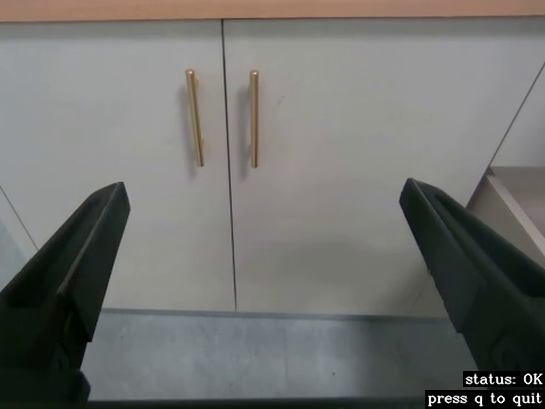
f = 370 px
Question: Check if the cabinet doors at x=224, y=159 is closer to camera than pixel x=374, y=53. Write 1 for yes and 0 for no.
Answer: 0

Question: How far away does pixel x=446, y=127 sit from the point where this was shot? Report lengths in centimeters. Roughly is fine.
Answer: 55 centimetres

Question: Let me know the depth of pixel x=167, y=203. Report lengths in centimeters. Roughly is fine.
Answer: 62 centimetres

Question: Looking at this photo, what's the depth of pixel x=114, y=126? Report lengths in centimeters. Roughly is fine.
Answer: 52 centimetres

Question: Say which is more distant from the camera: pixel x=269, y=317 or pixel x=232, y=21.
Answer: pixel x=269, y=317

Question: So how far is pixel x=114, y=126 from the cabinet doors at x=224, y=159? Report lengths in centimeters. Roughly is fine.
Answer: 17 centimetres

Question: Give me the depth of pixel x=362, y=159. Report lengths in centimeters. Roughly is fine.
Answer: 58 centimetres

